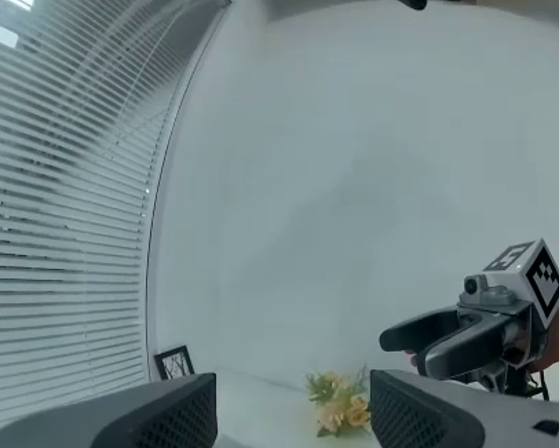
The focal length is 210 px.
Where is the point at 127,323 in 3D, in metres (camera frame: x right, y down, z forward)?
(-0.410, 0.237, 0.450)

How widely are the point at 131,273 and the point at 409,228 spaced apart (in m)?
0.773

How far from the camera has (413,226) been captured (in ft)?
1.733

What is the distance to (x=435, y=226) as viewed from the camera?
0.501 meters

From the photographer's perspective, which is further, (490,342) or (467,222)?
(467,222)

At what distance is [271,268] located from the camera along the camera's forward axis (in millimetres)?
684

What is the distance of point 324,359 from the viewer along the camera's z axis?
1.757 ft

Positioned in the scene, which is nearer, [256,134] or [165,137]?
[165,137]

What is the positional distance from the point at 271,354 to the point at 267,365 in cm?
4.8

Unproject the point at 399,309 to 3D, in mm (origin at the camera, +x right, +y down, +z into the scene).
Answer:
(336, 229, 484)

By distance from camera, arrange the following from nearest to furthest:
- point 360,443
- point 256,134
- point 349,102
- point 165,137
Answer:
point 360,443 < point 165,137 < point 349,102 < point 256,134

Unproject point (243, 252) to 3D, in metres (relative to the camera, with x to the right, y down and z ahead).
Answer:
(-0.133, 0.102, 0.747)

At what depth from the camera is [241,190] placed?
81.6cm

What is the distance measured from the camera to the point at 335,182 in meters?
0.663

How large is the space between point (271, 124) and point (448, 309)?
2.806 feet

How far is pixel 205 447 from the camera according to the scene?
0.164 feet

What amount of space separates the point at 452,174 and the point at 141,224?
899 millimetres

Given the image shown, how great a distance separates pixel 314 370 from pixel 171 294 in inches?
19.79

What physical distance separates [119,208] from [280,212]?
18.62 inches

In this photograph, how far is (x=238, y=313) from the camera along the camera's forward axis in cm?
70.4

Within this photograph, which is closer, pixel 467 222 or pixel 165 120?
pixel 467 222

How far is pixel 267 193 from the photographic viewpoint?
0.761m

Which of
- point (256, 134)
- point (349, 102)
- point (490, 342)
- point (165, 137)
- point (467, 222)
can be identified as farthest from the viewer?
point (256, 134)
